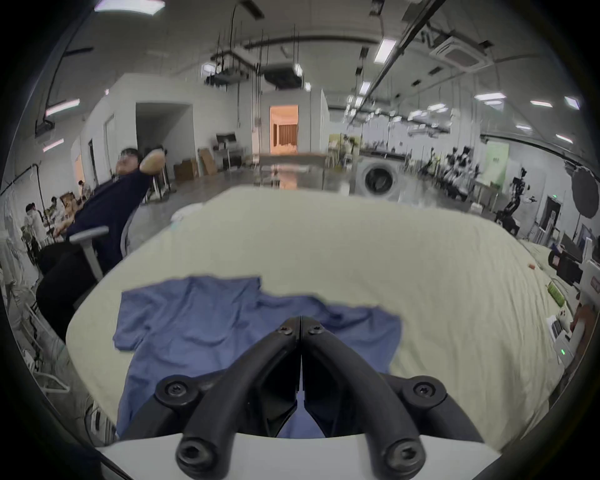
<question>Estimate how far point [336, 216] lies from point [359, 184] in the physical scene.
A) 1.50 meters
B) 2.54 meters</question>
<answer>A</answer>
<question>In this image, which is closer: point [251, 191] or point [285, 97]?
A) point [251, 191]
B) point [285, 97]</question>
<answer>A</answer>
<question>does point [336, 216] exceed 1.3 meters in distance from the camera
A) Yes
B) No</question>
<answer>B</answer>
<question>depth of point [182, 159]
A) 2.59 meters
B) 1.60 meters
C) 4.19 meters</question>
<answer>C</answer>
